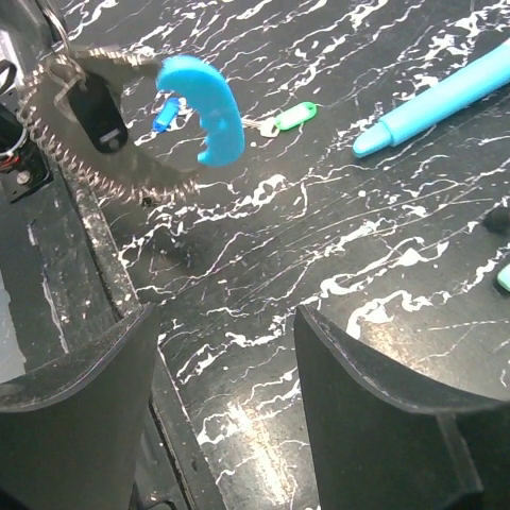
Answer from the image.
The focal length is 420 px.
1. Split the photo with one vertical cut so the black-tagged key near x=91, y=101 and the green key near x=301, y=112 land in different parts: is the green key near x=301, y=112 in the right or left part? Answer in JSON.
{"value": "right"}
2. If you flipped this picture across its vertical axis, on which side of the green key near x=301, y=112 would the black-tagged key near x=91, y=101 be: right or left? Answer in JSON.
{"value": "right"}
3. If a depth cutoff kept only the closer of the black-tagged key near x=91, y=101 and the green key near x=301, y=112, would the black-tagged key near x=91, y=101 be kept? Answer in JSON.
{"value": "yes"}
